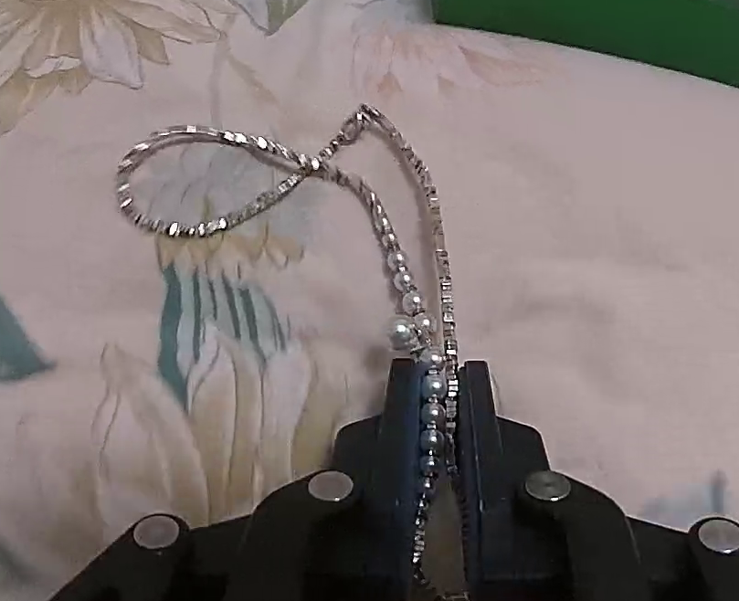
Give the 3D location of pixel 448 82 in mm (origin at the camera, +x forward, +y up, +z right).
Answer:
(159, 65, 23)

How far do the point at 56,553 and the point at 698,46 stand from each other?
24.8 cm

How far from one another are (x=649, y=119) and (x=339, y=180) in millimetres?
108

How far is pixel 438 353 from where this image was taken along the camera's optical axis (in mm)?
121

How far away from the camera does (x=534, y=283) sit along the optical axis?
0.132m

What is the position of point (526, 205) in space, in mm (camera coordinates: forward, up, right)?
(142, 24, 41)

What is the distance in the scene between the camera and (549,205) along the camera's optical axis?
0.143 meters

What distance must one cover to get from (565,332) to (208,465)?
85 mm

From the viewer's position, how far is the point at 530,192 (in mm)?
144

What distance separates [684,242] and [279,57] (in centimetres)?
13.1

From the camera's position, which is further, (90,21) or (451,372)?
(90,21)

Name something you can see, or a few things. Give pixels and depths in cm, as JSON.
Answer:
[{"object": "green tray", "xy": [661, 30], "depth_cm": 16.6}]

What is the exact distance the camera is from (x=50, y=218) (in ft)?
0.398

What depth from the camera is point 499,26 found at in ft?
0.564

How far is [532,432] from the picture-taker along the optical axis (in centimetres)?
9.3

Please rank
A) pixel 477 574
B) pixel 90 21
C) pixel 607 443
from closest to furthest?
pixel 477 574, pixel 607 443, pixel 90 21

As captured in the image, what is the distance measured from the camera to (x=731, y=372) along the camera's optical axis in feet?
0.414

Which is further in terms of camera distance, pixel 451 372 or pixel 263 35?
pixel 263 35
